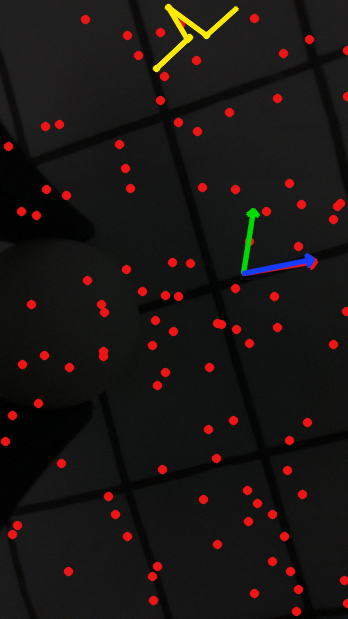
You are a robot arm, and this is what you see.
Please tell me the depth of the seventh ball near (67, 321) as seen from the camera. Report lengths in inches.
About 3.8 in
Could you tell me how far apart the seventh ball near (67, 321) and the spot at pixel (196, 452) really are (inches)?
About 2.2 in
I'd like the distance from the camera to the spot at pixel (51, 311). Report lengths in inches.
About 3.8 in
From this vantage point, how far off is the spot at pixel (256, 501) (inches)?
About 4.8 in
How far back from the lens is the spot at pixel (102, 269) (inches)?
About 4.0 in
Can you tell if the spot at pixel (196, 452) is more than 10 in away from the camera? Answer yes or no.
No
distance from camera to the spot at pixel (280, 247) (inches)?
About 4.6 in
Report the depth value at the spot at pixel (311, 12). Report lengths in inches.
About 4.4 in
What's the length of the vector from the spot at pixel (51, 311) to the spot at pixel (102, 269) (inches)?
About 0.6 in
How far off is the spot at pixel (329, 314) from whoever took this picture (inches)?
About 4.6 in
